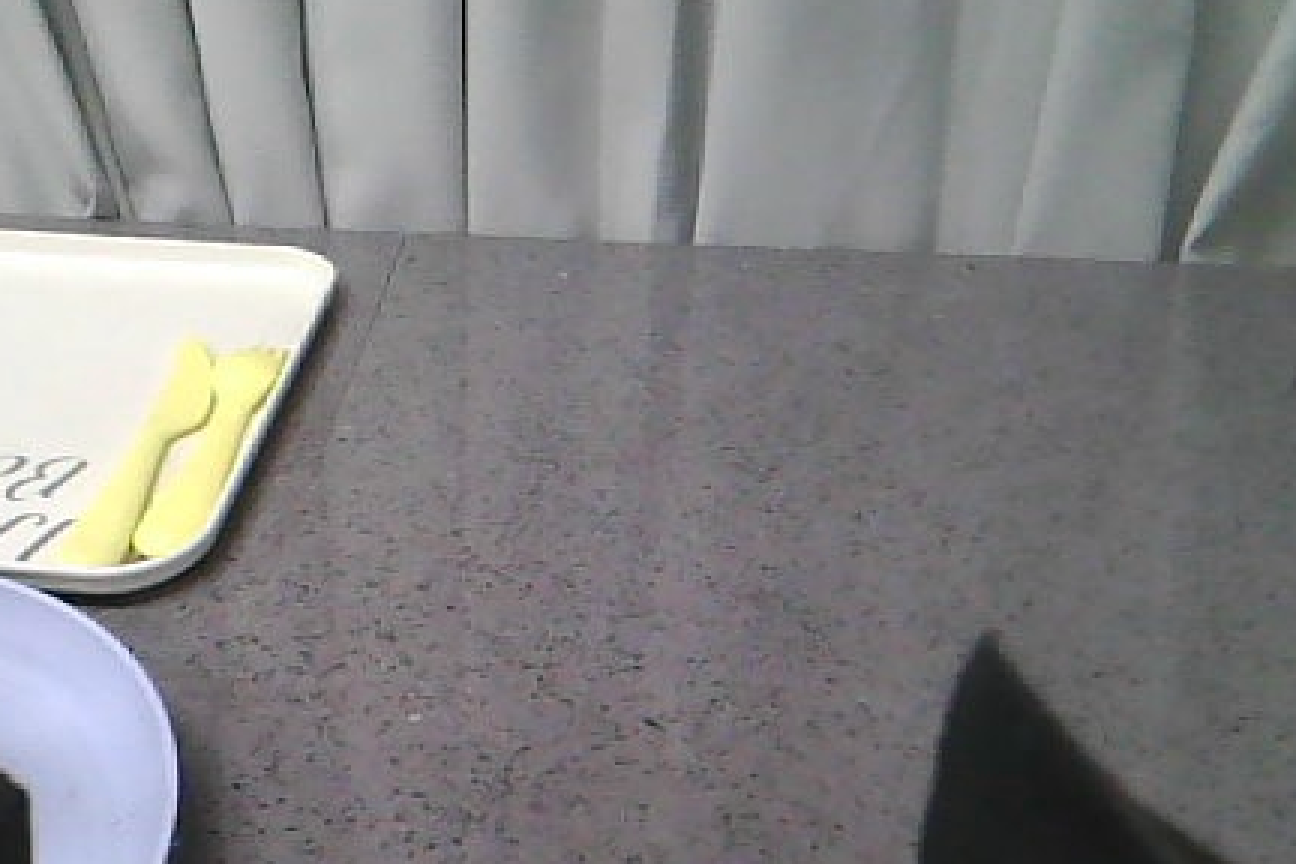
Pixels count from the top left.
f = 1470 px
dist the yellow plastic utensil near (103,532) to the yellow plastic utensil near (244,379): 4.3 in
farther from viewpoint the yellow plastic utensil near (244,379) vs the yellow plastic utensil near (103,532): the yellow plastic utensil near (244,379)
